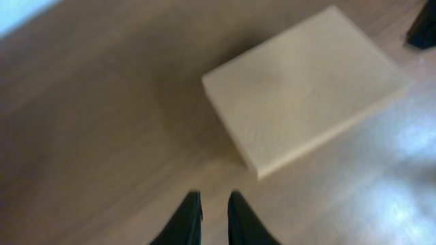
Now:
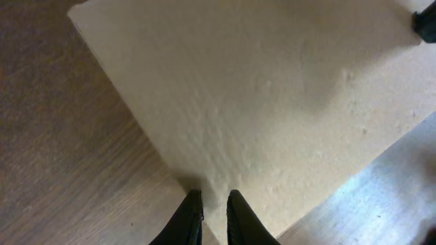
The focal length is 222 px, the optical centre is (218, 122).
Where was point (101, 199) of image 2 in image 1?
[199, 164]
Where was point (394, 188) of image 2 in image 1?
[411, 190]
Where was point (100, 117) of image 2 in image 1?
[202, 122]
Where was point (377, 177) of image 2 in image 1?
[390, 178]
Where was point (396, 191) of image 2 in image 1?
[414, 193]
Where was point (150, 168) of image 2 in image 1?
[225, 151]
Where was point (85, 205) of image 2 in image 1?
[191, 166]
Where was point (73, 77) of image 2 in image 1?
[192, 103]
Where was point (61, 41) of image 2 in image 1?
[189, 86]
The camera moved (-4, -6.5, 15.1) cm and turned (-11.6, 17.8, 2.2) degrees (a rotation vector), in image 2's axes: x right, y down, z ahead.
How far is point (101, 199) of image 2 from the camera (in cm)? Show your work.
Same point in image 1: (199, 164)
Lens distortion: small
Without the rotation = (199, 164) rotated by (11.6, -17.8, -2.2) degrees = (127, 122)
Shift in y = 122 - 199 = -77 px
Pixels from centre = 122 - 122 = 0 px
Depth = (focal length · move down - pixels from centre · move ahead) / shift = (222 · (-6.5) - 0 · 15.1) / (-77) = (-1443 - 0) / (-77) = -1443 / (-77) = 18.7 cm
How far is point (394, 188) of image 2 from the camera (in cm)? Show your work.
Same point in image 1: (411, 190)
Lens distortion: small
Without the rotation = (411, 190) rotated by (11.6, -17.8, -2.2) degrees = (310, 131)
Shift in x = 310 - 394 = -84 px
Pixels from centre = 310 - 218 = 92 px
Depth = (focal length · move right - pixels from centre · move ahead) / shift = (222 · (-4) - 92 · 15.1) / (-84) = (-888 - 1389.2) / (-84) = -2277.2 / (-84) = 27.1 cm
